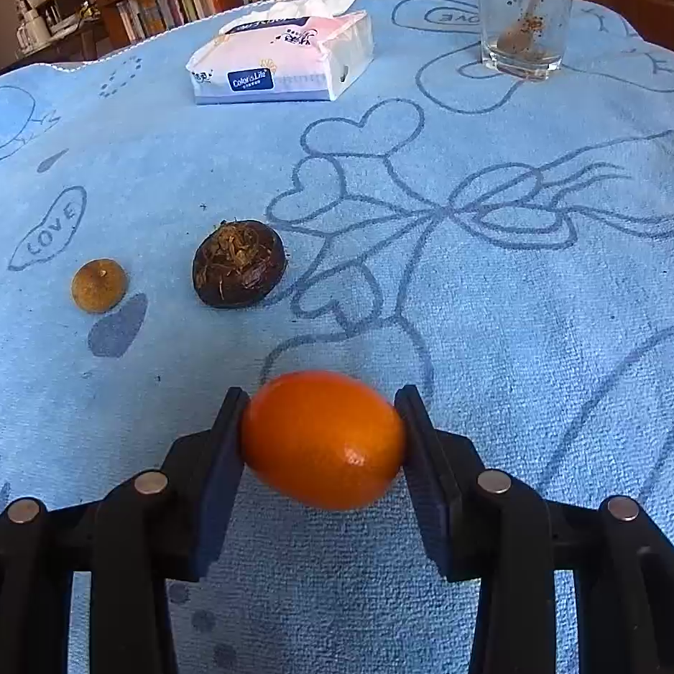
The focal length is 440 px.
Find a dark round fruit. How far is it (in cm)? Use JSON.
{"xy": [238, 264], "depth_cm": 17.1}
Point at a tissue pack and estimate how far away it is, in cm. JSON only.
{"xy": [284, 56], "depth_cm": 27.4}
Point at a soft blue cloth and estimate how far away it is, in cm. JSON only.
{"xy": [578, 315], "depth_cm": 14.3}
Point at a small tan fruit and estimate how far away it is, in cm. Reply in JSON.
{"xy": [98, 286], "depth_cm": 18.8}
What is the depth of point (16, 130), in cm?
41.7
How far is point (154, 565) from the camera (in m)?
0.06
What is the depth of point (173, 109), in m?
0.34
